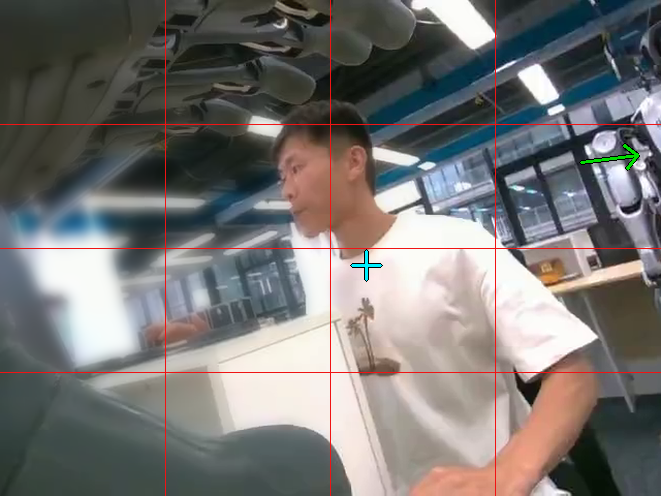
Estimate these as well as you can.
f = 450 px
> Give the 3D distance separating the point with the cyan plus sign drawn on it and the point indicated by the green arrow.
1.422 metres.
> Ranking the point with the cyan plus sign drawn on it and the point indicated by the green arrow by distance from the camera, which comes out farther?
The point indicated by the green arrow.
